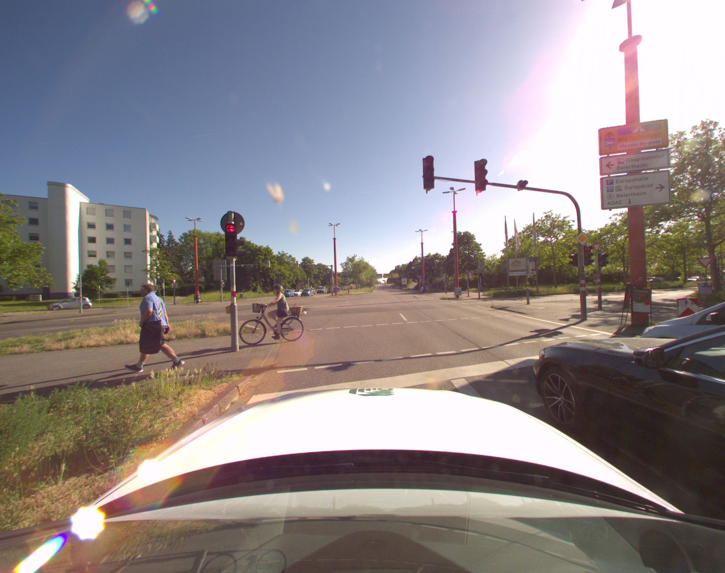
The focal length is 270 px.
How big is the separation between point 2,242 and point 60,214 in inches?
778

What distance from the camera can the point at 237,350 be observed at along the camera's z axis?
6.84 metres

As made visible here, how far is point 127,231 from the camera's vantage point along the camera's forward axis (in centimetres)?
5564

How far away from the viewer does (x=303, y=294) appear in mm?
50576

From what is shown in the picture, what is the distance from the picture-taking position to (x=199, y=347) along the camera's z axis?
7.40m

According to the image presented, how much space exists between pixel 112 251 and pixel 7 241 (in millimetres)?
22576

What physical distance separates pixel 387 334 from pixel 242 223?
532 cm

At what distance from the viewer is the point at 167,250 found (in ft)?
255

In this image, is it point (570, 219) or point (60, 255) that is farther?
point (60, 255)

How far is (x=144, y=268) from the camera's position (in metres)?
56.8

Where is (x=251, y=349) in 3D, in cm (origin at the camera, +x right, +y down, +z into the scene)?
(-301, 165, 703)

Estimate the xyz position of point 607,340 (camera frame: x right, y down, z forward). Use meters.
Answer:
(2.44, 0.56, 2.75)

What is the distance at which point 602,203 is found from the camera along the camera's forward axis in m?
9.75

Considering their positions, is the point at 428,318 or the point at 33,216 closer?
the point at 428,318

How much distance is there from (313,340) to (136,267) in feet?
219

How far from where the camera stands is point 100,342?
8.30 meters

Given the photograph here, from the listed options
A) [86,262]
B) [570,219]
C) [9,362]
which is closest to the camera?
[9,362]

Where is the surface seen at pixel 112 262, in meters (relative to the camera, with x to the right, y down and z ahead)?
(-51.00, -4.44, 54.18)

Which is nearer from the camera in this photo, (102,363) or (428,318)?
(102,363)

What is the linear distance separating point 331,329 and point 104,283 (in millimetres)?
53376

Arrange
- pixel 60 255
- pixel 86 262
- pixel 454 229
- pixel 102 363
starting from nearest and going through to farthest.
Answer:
1. pixel 102 363
2. pixel 454 229
3. pixel 60 255
4. pixel 86 262

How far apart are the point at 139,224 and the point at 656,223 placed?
263 feet

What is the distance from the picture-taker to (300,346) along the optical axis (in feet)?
23.9
